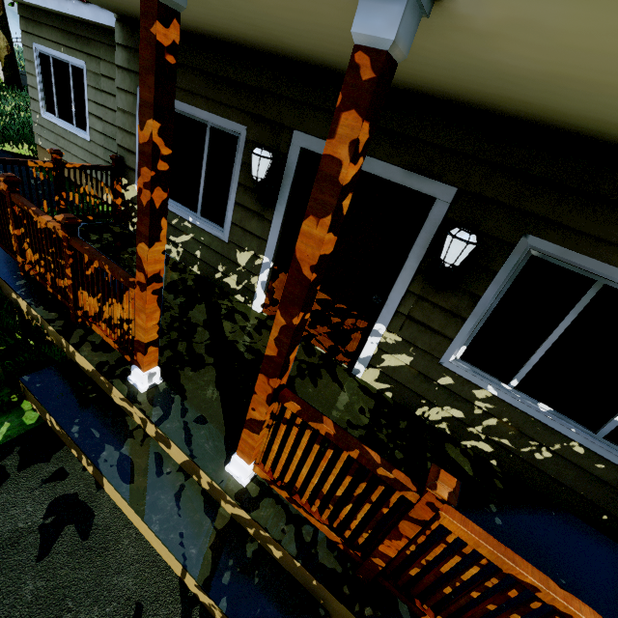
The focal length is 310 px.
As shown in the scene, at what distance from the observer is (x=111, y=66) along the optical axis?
560 cm

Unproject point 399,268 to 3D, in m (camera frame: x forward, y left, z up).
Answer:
(3.13, -0.92, 0.41)

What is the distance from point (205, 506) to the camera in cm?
226

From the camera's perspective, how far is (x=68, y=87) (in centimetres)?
652

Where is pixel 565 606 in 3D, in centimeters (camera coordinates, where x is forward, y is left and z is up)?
(133, -110, -128)

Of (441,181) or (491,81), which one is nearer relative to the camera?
(491,81)

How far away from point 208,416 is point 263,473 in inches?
29.5

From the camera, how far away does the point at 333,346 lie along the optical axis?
3842mm

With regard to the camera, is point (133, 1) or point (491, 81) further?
point (133, 1)

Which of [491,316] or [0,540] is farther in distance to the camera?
[491,316]

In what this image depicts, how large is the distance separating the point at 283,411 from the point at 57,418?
1.83m

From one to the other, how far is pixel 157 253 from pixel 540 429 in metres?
3.58

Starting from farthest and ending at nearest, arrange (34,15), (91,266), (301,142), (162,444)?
(34,15) → (301,142) → (91,266) → (162,444)

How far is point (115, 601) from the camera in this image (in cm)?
188

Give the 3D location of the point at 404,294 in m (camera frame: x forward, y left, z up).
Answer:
(3.14, -0.97, 0.15)

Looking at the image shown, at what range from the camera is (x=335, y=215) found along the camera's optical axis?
134 cm

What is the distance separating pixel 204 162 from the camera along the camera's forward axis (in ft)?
13.2

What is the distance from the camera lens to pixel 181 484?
2336 millimetres

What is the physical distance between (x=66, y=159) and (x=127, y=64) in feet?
14.9

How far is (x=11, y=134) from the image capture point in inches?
337

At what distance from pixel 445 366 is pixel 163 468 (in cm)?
269

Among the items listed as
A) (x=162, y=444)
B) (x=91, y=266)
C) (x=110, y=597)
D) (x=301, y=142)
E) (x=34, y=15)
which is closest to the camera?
(x=110, y=597)

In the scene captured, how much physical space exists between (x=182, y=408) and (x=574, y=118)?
3.38 m
